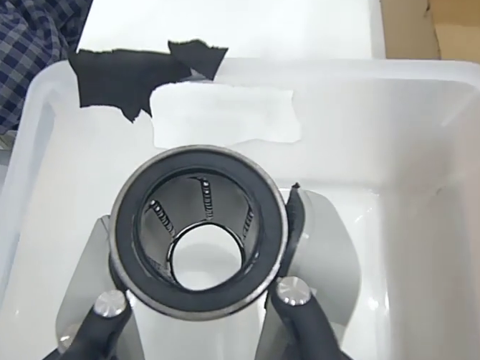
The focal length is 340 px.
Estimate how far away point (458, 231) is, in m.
0.143
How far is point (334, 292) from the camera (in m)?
0.097
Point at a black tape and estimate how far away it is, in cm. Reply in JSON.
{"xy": [140, 78], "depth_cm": 14.5}
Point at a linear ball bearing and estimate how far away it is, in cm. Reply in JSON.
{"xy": [198, 163], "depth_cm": 11.1}
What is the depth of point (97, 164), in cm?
21.6
